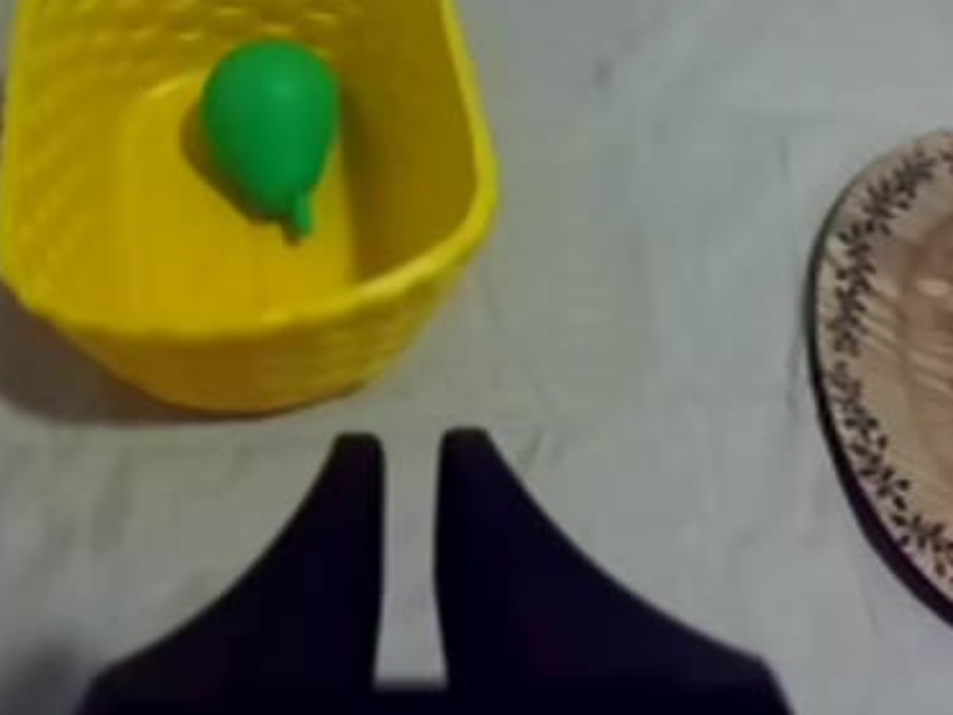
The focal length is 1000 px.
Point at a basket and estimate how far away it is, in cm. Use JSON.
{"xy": [201, 336], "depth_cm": 33.5}
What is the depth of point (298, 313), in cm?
33.7
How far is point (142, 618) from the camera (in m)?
0.387
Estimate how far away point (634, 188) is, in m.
0.511
